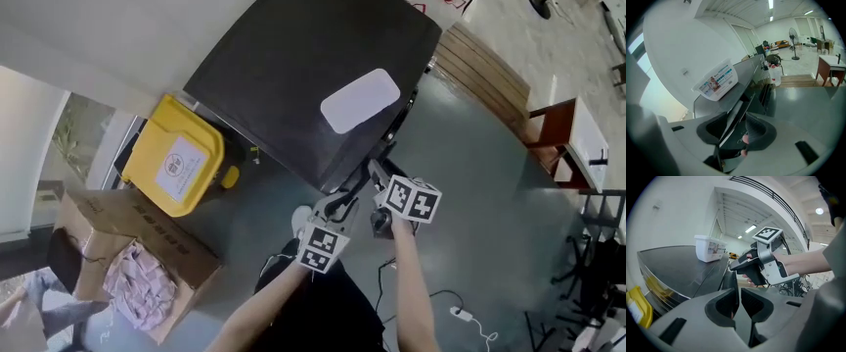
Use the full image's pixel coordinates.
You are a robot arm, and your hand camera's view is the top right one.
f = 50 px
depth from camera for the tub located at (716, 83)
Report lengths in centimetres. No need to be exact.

16

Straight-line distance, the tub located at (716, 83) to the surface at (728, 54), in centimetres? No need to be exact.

128

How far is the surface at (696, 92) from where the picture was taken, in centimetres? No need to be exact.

70

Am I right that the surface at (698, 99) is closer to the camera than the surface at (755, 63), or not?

Nope.

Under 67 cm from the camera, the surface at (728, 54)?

Nope.

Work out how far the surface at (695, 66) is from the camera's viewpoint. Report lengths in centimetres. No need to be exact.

68

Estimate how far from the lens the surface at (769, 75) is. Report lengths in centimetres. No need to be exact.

37

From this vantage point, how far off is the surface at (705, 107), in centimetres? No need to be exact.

21

